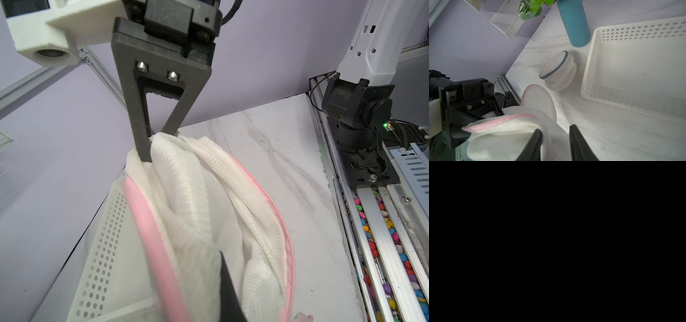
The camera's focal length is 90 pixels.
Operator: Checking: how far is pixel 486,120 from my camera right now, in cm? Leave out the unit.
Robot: 12.3
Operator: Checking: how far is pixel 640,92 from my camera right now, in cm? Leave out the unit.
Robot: 28.2
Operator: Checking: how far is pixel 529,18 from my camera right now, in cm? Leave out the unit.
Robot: 28.0
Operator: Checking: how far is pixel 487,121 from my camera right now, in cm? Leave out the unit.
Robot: 11.1
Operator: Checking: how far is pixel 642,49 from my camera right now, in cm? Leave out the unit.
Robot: 31.6
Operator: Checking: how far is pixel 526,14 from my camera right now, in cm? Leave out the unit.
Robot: 27.7
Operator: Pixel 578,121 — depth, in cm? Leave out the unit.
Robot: 34.4
